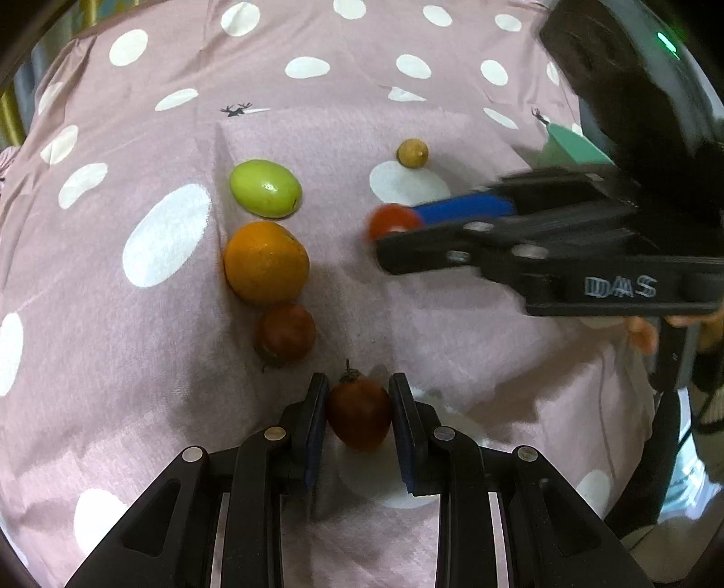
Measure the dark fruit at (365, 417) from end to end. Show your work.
Physical size ~ 2.9 cm
Edges: (331, 390), (387, 434)
Size in the image = sqrt((387 - 331)**2 + (434 - 390)**2) = 71 px
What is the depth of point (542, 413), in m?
0.10
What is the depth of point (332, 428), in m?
0.11
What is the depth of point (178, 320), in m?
0.11
